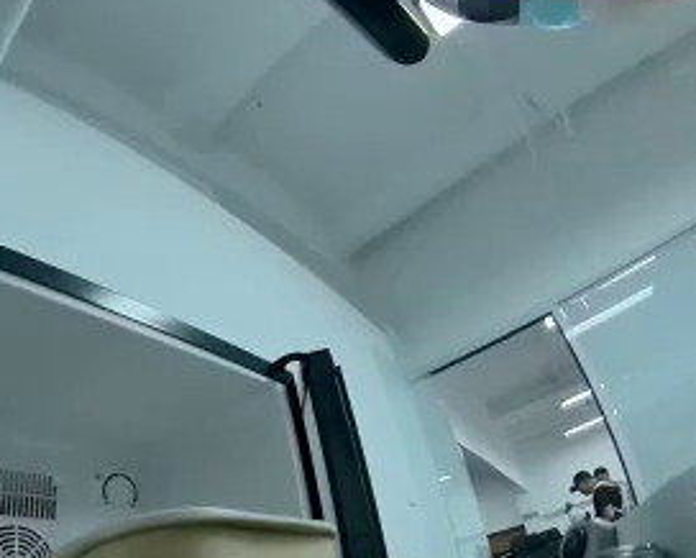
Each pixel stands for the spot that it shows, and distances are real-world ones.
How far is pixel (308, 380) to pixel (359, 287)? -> 2.8 m
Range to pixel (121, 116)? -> 1.6 m
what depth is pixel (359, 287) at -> 3.2 m
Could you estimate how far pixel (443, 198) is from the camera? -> 3.2 m
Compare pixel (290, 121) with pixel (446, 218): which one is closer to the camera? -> pixel (290, 121)
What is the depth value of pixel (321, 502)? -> 0.3 m
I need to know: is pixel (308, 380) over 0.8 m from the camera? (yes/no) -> no
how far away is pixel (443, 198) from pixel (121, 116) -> 2.3 m
